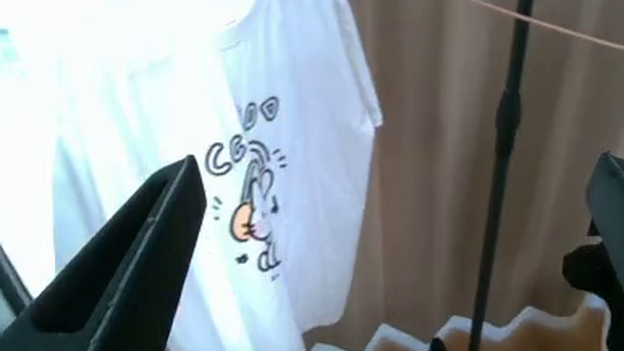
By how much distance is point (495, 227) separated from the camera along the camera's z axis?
83.5 cm

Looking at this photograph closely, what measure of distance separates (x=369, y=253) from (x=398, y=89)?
0.426 metres

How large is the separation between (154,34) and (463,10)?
1.706 feet

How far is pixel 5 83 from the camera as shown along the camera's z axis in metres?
1.090

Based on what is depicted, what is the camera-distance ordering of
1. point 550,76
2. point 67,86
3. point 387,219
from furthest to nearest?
1. point 387,219
2. point 550,76
3. point 67,86

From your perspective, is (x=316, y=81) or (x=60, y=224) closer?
(x=60, y=224)

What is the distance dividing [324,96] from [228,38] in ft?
0.667

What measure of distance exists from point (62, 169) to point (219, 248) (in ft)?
0.788

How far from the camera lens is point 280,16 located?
680 millimetres

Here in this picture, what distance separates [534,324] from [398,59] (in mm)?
913

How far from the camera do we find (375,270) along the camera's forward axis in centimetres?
125.7

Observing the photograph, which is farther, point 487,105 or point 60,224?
point 487,105

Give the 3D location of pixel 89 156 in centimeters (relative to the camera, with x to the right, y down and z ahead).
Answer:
(-19.1, -1.6, 48.3)

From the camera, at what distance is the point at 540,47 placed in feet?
2.999

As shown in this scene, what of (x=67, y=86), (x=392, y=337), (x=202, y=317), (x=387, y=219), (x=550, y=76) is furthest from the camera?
(x=392, y=337)

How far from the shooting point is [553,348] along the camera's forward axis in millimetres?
1331

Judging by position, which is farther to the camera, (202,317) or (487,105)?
(487,105)

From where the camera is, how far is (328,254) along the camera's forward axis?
0.967 meters

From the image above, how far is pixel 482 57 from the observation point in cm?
91.6

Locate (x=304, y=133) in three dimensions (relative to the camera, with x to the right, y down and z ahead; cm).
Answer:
(-0.7, -6.2, 79.2)

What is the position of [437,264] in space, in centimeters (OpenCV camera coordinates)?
(29.6, 20.8, 121.4)

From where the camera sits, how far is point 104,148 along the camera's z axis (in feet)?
1.619

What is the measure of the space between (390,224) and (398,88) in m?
0.348
